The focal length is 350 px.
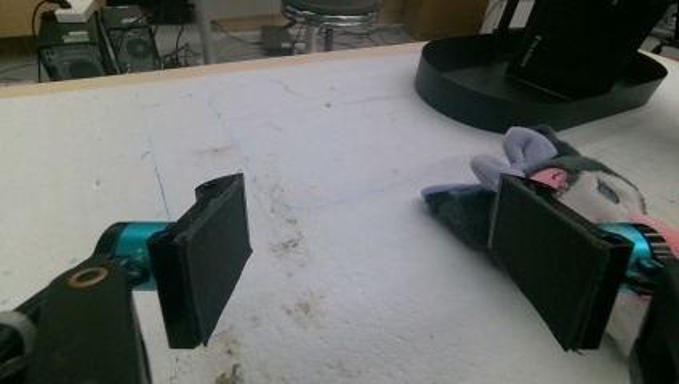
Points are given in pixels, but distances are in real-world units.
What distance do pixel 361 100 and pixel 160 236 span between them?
0.891 feet

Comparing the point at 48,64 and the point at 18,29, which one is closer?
the point at 48,64

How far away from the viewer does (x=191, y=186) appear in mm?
213

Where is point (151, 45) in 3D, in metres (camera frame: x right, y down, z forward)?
(-0.726, -0.566, 1.331)

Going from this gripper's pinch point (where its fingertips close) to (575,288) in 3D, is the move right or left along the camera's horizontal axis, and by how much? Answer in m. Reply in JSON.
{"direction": "right", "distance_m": 0.039}

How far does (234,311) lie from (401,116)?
214 millimetres

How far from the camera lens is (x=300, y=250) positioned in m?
0.18

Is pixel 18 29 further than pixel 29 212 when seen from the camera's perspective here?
Yes

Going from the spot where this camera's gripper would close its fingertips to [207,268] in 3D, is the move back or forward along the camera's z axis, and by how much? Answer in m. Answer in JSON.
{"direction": "back", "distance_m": 0.037}

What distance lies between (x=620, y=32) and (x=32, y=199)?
17.90 inches

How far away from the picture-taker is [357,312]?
15.8 centimetres

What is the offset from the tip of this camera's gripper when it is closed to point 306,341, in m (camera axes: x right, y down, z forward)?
(-0.023, 0.056, 0.033)

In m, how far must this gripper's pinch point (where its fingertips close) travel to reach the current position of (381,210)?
0.10

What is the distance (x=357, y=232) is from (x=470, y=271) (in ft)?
0.20

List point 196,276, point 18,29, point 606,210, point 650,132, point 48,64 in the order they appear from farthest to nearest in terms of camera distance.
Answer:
point 18,29
point 48,64
point 650,132
point 606,210
point 196,276

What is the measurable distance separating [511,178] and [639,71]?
0.44m

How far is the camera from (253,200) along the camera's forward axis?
0.680ft

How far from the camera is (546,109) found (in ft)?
0.91

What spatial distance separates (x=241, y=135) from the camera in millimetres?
259

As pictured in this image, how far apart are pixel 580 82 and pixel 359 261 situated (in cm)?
30.9

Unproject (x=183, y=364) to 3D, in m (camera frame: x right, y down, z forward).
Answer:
(-0.061, 0.068, 0.136)

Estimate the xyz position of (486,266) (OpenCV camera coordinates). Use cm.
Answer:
(7.8, 4.0, 18.4)

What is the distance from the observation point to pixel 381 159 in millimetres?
251

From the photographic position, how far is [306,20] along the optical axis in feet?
3.35

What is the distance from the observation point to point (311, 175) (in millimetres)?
230

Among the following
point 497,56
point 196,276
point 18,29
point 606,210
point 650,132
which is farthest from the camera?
point 18,29

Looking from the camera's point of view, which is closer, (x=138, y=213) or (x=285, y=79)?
(x=138, y=213)
